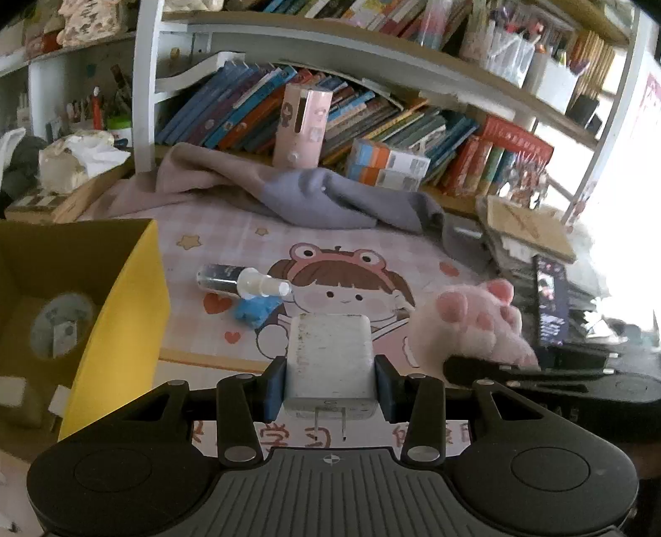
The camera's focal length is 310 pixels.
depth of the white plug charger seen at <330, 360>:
5.2 inches
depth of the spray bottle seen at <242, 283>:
11.7 inches
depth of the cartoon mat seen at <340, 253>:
18.0 inches
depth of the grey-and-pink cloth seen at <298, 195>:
18.4 inches
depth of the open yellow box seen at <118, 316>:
6.9 inches
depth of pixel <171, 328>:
11.6 inches
